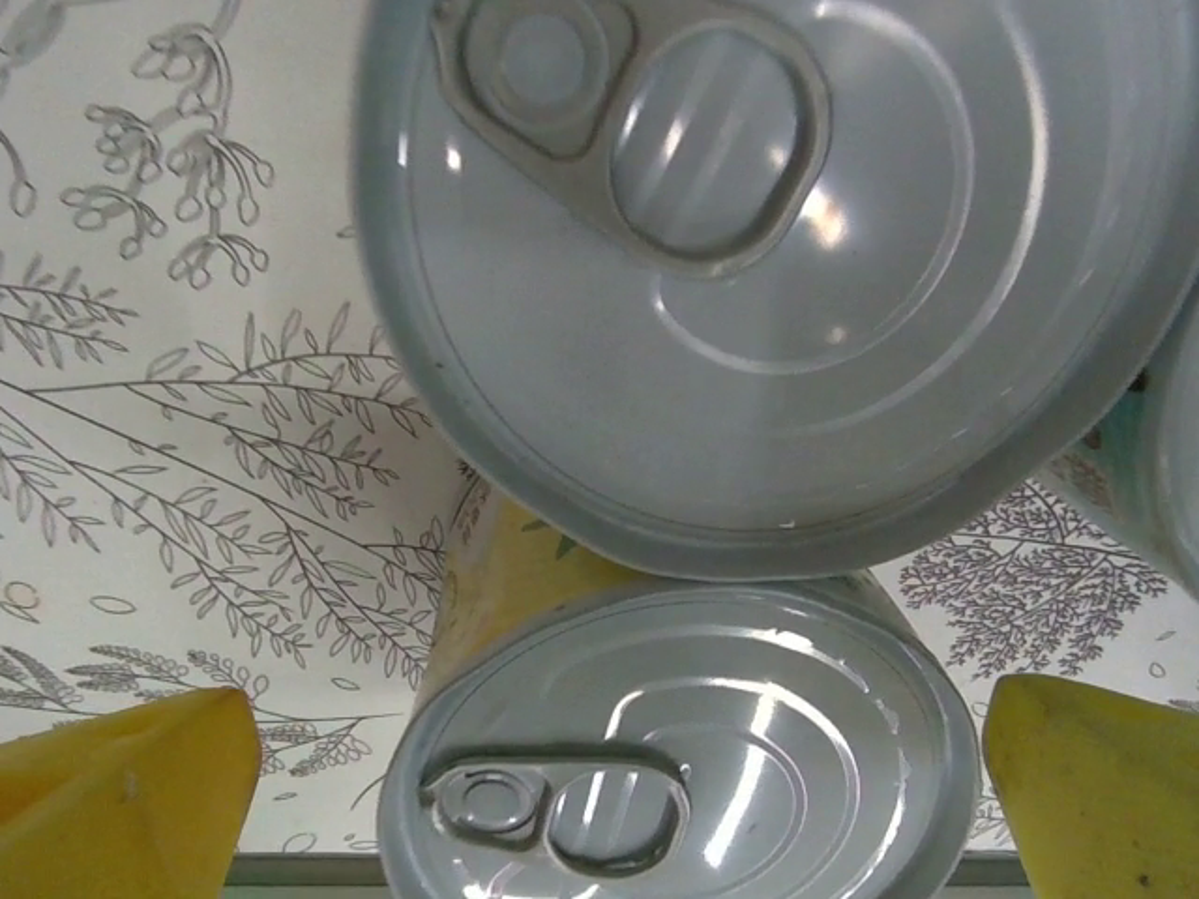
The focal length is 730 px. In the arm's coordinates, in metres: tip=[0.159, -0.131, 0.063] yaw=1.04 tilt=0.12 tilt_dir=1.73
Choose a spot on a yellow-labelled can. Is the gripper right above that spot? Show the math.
Yellow-labelled can: at (684, 751)
Spot straight below the gripper: (619, 717)
Error right in the image ≈ 0.007 m
Error up in the image ≈ 0.004 m
Image right, in the arm's axes = (cos(yaw), sin(yaw)) = (cos(1.04), sin(1.04)) = (0.506, 0.862)
Image up, in the arm's axes = (-sin(yaw), cos(yaw)) = (-0.862, 0.506)
Move = error right * image right + error up * image up = 0.007 * (0.506, 0.862) + 0.004 * (-0.862, 0.506) = (0.000, 0.008) m
Goal = tip + move = (0.159, -0.131) + (0.000, 0.008) = (0.159, -0.123) m
Distance to move = sqrt(0.000^2 + 0.008^2) = 0.008 m
Lined up (within 0.02 m)? 0.008 < 0.02, so yes
